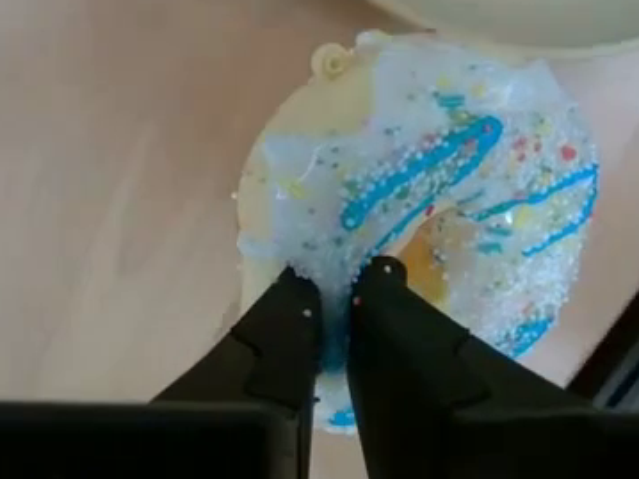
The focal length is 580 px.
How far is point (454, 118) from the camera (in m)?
0.098
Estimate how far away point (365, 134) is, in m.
0.096
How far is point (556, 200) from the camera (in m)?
0.110
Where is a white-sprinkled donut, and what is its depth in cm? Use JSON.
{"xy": [429, 196], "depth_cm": 10.2}
